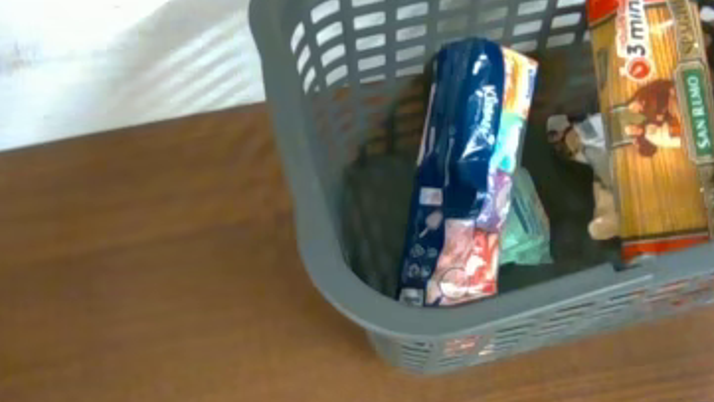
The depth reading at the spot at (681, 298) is 50.4 cm.
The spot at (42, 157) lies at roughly 72.5 cm from the camera.
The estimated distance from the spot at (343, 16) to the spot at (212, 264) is 28.8 cm.
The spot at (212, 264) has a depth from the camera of 65.2 cm.
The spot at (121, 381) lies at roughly 59.4 cm from the camera.
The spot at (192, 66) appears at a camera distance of 68.3 cm.
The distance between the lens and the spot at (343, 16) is 50.6 cm.
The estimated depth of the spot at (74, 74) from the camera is 65.9 cm.
